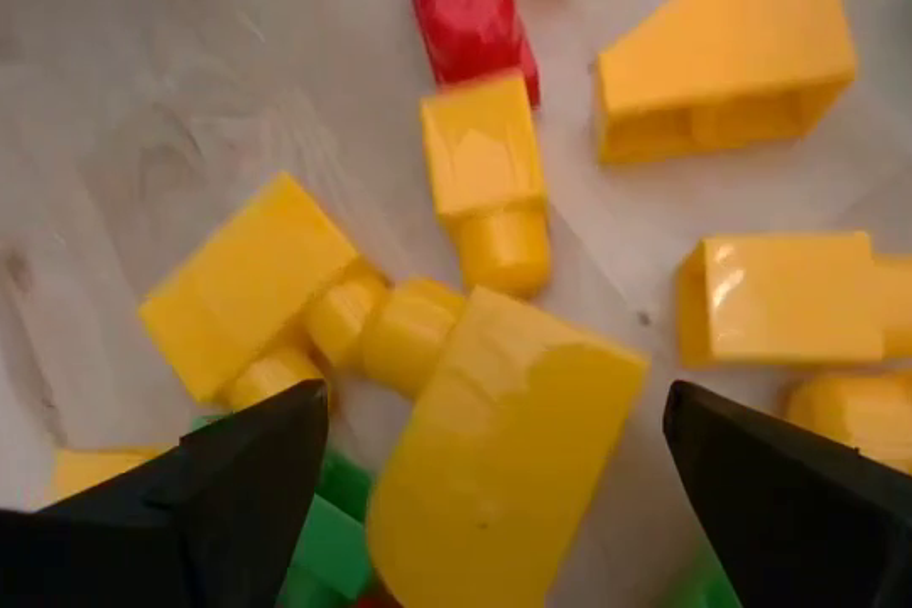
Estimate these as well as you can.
Input: Are the gripper fingertips closer than 0.9 inches to the yellow block near (x=490, y=448)? Write 1 for yes and 0 for no.
Output: 1
